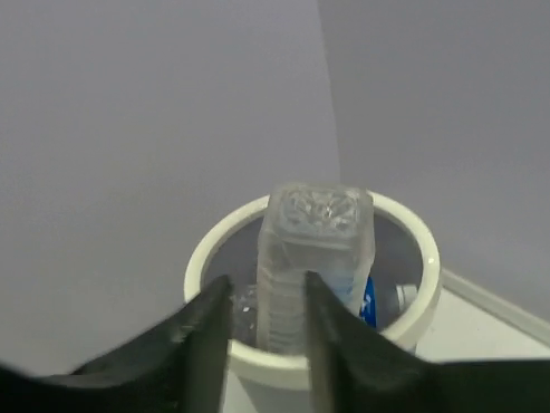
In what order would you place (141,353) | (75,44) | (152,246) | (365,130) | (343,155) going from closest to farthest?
1. (141,353)
2. (75,44)
3. (152,246)
4. (365,130)
5. (343,155)

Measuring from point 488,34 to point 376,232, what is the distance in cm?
26.9

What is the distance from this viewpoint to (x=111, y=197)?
602mm

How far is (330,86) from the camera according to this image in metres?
0.771

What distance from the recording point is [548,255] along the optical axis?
591 millimetres

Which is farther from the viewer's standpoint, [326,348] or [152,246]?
[152,246]

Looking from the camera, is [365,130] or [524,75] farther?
[365,130]

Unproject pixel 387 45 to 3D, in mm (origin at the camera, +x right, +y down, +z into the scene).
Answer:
(164, -234, 648)

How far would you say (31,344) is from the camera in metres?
0.611

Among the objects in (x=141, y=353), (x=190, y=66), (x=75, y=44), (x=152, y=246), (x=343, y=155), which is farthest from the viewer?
(x=343, y=155)

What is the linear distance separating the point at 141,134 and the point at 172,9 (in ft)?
0.530

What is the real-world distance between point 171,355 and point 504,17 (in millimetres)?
557

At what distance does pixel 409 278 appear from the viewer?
1.530ft

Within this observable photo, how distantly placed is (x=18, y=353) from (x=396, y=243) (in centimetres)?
53.0

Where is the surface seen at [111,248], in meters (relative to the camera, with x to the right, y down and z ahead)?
(-0.234, 0.060, 0.629)

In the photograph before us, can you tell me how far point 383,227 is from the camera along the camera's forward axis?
0.518 metres

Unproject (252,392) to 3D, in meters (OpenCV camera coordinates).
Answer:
(-0.024, 0.198, 0.460)

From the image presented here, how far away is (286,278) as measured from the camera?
0.336 metres

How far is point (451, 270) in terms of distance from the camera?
0.760 metres

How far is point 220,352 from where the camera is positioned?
120 mm

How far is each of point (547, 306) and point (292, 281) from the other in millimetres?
495

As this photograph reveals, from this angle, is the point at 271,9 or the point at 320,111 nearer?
the point at 271,9

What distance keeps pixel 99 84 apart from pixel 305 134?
35.1 cm
